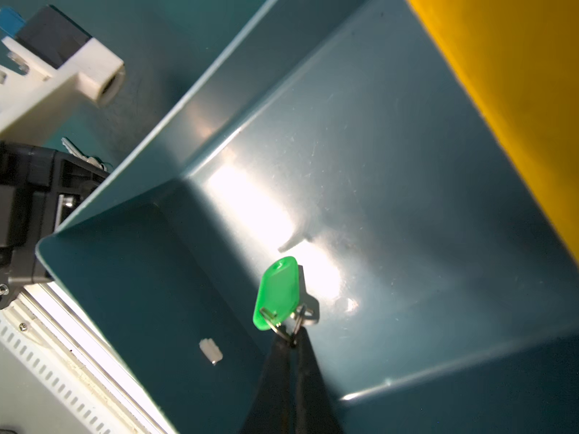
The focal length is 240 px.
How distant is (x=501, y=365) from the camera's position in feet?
0.55

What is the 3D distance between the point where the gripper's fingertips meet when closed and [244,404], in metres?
0.11

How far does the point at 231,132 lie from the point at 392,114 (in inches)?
3.85

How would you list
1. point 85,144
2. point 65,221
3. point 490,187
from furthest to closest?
point 85,144 → point 490,187 → point 65,221

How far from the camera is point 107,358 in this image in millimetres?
282

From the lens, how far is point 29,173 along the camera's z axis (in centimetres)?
11.8

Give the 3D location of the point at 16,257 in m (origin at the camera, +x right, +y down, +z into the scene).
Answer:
(-0.147, 0.020, 0.125)

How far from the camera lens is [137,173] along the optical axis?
0.12m

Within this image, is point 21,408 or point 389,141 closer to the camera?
point 389,141

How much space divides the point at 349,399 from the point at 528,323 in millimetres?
137

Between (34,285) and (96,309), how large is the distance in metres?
0.25

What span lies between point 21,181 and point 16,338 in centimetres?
31.7

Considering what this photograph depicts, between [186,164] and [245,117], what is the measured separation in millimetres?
49

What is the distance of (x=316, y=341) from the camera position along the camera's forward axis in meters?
0.20

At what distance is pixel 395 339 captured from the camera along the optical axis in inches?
7.33

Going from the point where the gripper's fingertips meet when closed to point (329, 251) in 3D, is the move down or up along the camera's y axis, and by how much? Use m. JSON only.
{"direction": "up", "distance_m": 0.025}

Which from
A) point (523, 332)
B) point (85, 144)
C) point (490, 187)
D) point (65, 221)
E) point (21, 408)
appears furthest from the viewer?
point (21, 408)

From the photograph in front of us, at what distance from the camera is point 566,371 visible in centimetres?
14.9

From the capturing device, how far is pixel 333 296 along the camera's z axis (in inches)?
7.30

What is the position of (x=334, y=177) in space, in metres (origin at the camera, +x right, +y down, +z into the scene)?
(0.028, -0.024, 0.154)

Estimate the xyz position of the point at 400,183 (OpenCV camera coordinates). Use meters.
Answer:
(0.066, -0.019, 0.148)

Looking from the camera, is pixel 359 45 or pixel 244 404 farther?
pixel 244 404

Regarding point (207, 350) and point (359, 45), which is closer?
point (359, 45)

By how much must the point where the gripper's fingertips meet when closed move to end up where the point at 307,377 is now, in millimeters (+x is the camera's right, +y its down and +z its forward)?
(8, -4, -24)

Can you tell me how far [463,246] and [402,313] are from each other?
59 millimetres

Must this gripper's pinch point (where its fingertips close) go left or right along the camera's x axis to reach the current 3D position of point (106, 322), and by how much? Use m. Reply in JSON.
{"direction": "left", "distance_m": 0.093}

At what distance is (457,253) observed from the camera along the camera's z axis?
157mm
